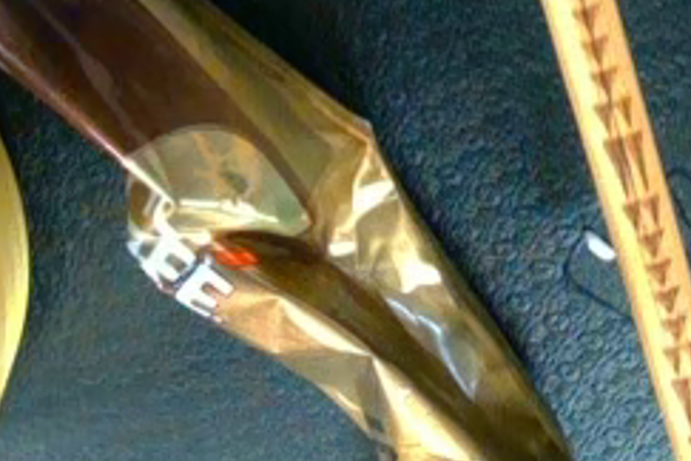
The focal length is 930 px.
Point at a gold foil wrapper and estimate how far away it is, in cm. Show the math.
Position in the image: (282, 240)
Opposite edges: (179, 300), (374, 148)
Span in pixels = √((374 - 179)² + (300 - 148)²) = 247 px
Actual span ≈ 3.3 cm
Depth = focal length · actual span / span in pixels = 930 · 3.3 / 247 = 12.4 cm
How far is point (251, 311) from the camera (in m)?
0.119
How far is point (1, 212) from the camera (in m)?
0.119
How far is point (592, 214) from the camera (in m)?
0.142
